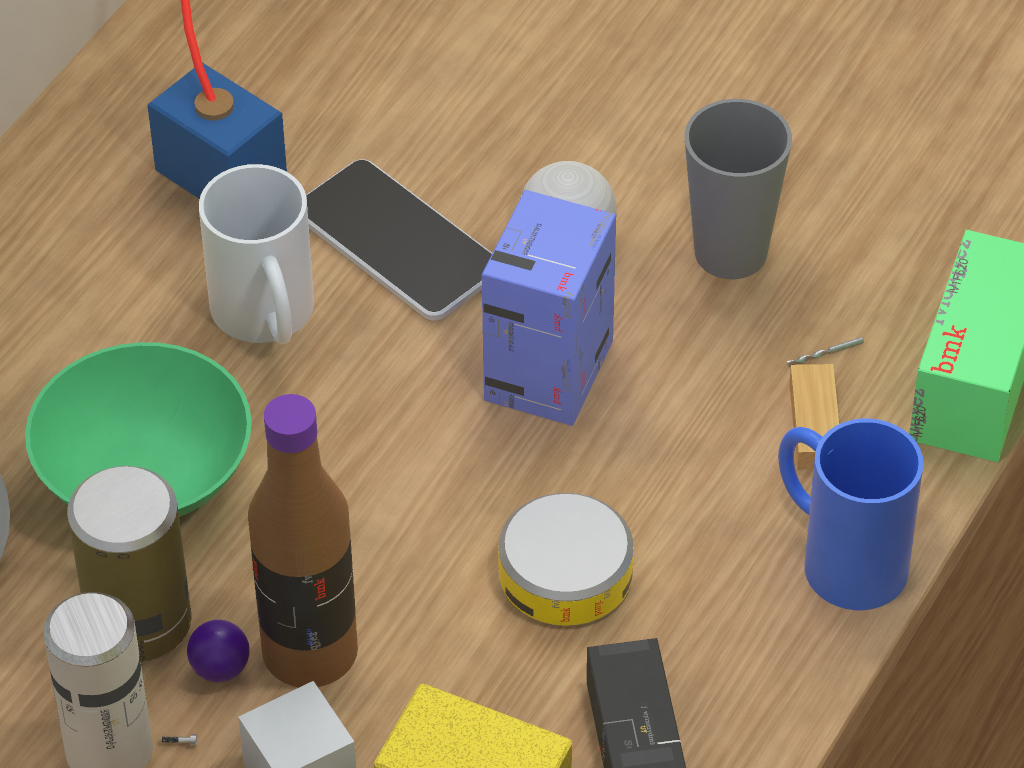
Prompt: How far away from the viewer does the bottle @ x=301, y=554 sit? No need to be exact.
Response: The camera is 207 centimeters from the bottle @ x=301, y=554.

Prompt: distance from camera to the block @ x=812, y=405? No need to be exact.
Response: That's 229 centimeters.

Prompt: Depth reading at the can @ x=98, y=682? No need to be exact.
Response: Estimated at 204 centimeters.

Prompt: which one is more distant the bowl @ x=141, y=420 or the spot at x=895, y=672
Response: the spot at x=895, y=672

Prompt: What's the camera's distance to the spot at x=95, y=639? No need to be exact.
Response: I'd say 203 centimeters.

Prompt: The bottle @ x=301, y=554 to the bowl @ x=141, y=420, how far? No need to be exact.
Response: It comes to 27 centimeters.

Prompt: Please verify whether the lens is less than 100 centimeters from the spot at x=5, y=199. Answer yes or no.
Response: No

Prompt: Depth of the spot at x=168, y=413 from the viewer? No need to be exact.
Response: About 230 centimeters from the camera.

